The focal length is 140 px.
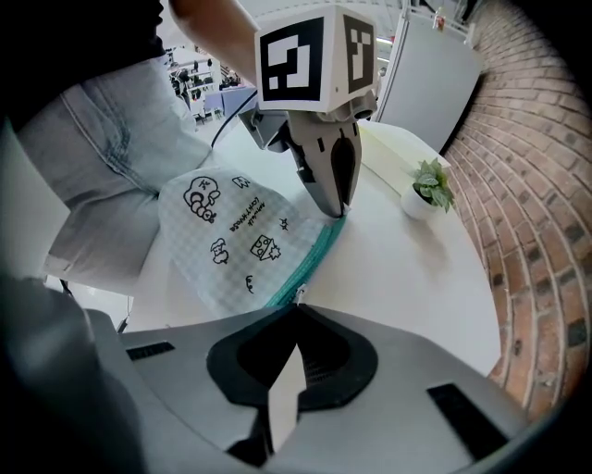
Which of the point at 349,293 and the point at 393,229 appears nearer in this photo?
the point at 349,293

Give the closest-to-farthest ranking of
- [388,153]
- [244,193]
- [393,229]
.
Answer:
[244,193] → [393,229] → [388,153]

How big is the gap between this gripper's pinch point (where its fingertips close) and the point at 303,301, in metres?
0.030

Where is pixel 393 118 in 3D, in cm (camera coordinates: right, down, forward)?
(69.1, -83.7, 70.6)

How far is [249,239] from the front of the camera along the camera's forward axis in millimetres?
131

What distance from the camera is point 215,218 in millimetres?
121

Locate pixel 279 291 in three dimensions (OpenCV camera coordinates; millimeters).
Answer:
(-17, 54, 131)

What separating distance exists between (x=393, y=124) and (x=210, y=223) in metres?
1.275

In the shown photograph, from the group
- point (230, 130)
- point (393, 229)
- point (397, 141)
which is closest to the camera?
point (393, 229)

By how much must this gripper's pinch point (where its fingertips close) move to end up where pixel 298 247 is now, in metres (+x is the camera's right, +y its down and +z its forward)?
(0.008, -0.041, 0.035)

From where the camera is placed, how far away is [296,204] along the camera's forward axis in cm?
19.6

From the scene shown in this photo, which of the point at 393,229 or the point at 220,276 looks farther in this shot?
the point at 393,229

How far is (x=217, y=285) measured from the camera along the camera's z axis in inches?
4.32

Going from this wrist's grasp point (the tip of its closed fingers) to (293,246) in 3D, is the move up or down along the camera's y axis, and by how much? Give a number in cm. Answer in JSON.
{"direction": "up", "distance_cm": 4.2}

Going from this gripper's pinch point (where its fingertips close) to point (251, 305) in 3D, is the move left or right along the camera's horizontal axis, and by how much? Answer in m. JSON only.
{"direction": "left", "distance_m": 0.036}

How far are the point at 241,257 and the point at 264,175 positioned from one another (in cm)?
16.3

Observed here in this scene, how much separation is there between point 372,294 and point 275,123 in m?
0.188

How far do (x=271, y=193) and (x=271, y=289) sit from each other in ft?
0.341

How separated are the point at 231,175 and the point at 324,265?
0.139 m

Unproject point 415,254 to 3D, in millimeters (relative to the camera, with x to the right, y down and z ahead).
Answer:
(170, 26, 164)

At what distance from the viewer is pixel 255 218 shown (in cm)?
13.9

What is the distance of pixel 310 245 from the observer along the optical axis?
0.145m

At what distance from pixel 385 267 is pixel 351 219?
0.076 meters

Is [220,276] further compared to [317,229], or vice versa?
[317,229]

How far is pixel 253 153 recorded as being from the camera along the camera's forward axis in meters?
0.269

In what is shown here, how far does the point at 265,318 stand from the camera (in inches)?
3.33

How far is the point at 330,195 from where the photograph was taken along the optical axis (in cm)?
14.6
